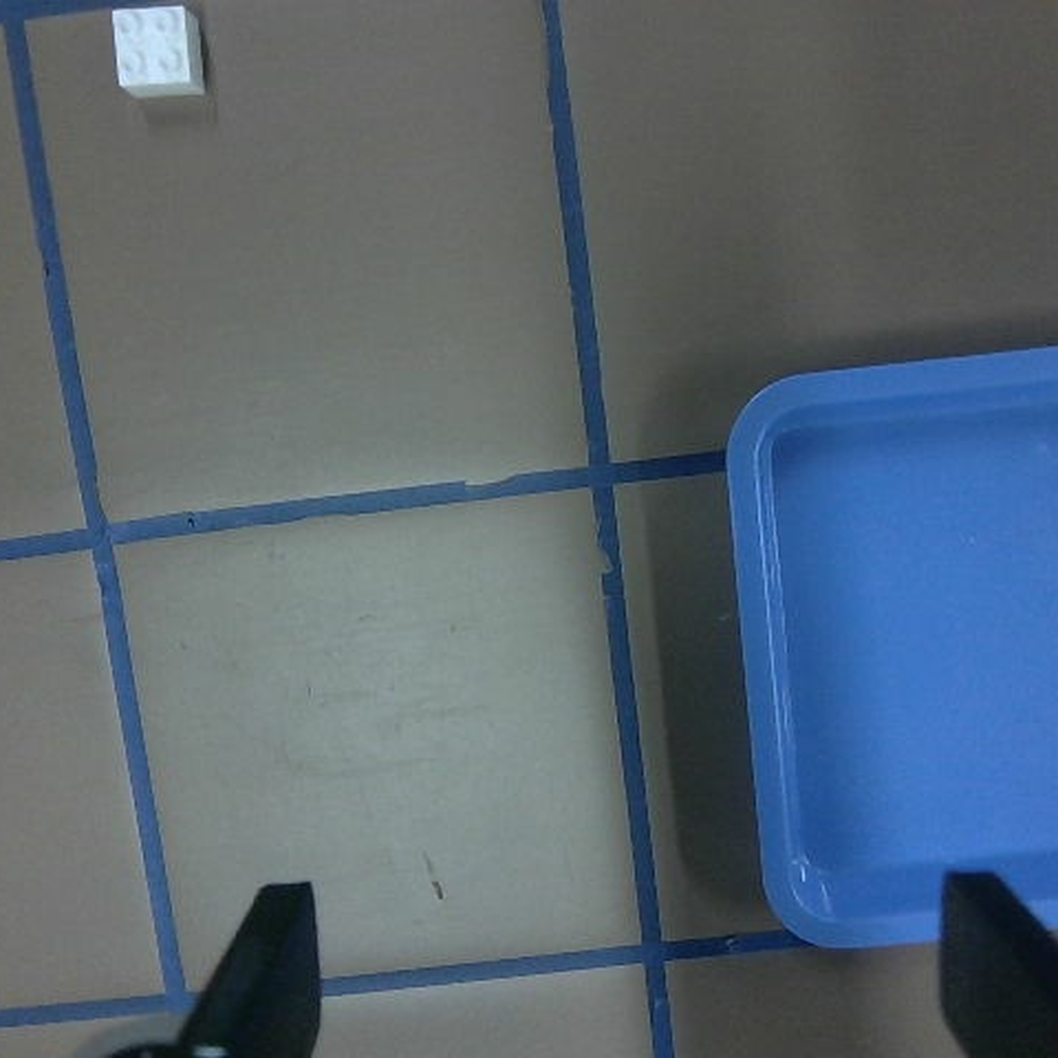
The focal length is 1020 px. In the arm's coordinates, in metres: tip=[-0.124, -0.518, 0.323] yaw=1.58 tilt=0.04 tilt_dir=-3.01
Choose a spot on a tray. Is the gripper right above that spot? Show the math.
Tray: at (988, 545)
Going straight down, the gripper lands at: (576, 600)
Gap right in the picture ~ 0.194 m
Gap up in the picture ~ 0.022 m
Picture right, in the arm's axes = (cos(yaw), sin(yaw)) = (cos(1.58), sin(1.58)) = (-0.009, 1.000)
Picture up, in the arm's axes = (-sin(yaw), cos(yaw)) = (-1.000, -0.009)
Move = gap right * picture right + gap up * picture up = 0.194 * (-0.009, 1.000) + 0.022 * (-1.000, -0.009) = (-0.024, 0.194) m
New position = tip + move = (-0.124, -0.518) + (-0.024, 0.194) = (-0.148, -0.324) m
Length of the move = sqrt((-0.024)**2 + 0.194**2) = 0.195 m
Lined up (within 0.02 m)? 0.195 >= 0.02, so no
